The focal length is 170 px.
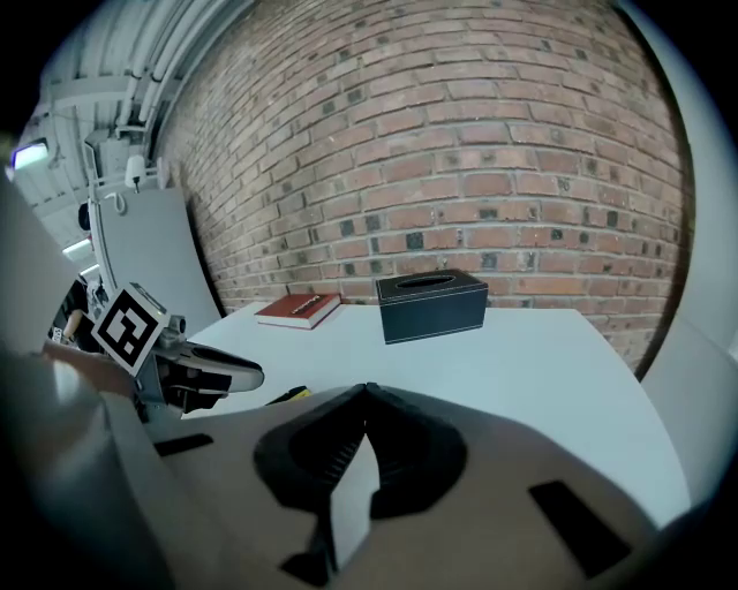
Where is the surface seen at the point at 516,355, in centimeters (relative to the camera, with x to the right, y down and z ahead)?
(23.8, 9.6, 22.4)

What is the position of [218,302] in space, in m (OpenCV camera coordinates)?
(-1.007, 0.044, 0.953)

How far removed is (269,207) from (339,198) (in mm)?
283

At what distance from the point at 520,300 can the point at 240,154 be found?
103.2 cm

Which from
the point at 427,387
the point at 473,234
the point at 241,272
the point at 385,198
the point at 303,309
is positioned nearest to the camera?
the point at 427,387

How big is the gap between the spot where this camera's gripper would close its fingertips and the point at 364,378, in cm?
16.9

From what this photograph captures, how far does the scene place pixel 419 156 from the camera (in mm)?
317

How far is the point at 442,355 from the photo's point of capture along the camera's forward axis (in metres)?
0.271

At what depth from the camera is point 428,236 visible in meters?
0.386

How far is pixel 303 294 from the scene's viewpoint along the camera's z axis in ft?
1.970

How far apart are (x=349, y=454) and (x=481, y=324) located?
1.062 feet

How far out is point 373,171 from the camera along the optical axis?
36.6 cm

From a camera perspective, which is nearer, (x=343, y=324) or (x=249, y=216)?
(x=343, y=324)

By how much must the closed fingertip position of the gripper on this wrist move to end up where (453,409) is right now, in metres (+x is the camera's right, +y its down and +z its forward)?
(0.048, 0.002, -0.035)

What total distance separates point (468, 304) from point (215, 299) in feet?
4.478

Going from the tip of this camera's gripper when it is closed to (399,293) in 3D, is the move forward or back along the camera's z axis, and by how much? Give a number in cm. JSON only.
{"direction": "forward", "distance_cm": 19.7}

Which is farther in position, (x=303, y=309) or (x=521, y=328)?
(x=303, y=309)

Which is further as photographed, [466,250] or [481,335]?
[466,250]

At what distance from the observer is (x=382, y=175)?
0.363 m

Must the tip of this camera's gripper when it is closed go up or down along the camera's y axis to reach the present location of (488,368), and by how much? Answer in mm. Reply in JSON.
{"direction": "down", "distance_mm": 56}

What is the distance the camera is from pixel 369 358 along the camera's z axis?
0.978ft

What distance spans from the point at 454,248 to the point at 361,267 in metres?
0.250

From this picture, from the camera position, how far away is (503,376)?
200 millimetres

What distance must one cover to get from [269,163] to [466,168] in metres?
0.579

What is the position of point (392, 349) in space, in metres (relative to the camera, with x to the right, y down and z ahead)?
(0.043, 0.099, 0.311)

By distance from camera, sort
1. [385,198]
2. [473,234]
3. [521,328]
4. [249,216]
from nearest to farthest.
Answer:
[521,328], [473,234], [385,198], [249,216]

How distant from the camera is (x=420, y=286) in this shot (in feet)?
1.117
